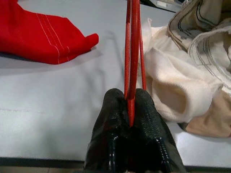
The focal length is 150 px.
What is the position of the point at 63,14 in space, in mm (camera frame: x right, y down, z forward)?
(-119, -166, 338)

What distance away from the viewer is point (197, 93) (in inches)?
4.80

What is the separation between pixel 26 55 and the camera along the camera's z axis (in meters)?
0.189

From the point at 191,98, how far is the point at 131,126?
7.5cm

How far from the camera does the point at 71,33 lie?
254mm

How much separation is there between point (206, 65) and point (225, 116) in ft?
0.359

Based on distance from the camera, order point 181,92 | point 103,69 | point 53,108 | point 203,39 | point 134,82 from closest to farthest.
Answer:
point 134,82, point 181,92, point 53,108, point 103,69, point 203,39

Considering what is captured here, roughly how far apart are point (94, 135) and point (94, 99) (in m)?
0.109

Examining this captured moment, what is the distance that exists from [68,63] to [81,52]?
0.032 m

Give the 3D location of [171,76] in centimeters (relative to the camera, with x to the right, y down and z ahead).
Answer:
(5.6, -0.9, 14.4)

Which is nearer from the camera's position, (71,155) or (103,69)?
(71,155)

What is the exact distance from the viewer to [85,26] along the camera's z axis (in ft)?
1.037

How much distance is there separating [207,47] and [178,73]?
0.171 metres

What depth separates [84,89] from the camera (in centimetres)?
18.0

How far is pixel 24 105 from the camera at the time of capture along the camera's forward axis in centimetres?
14.7

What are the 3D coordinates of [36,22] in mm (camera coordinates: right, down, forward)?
(-133, -109, 249)

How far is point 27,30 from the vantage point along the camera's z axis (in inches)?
8.63

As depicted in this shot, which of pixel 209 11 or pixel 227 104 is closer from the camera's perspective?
pixel 227 104

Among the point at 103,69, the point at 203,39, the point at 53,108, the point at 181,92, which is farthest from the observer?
the point at 203,39

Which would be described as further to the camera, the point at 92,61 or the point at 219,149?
the point at 92,61

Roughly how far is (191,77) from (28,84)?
17.8 cm

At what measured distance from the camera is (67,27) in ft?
0.872

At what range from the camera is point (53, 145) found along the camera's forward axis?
0.414 ft
